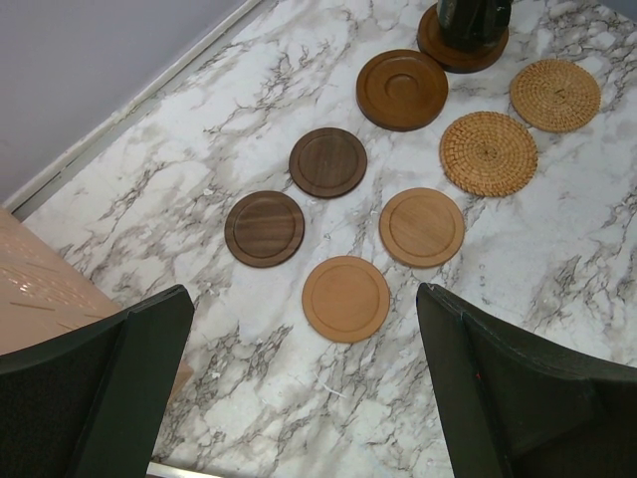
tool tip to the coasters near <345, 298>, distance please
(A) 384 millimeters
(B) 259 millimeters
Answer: (B)
